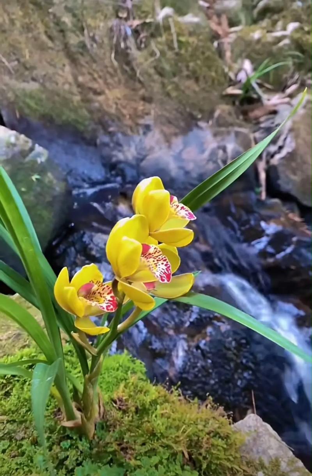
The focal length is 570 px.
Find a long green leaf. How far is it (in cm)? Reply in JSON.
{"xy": [231, 170], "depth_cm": 53.3}
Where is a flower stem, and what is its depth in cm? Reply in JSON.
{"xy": [109, 335], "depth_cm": 51.9}
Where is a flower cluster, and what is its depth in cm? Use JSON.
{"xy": [134, 259], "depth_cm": 45.7}
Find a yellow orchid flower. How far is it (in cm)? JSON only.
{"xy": [139, 259], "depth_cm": 45.9}
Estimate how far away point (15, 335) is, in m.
0.738
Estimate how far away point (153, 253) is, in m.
0.470
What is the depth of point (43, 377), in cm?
47.1
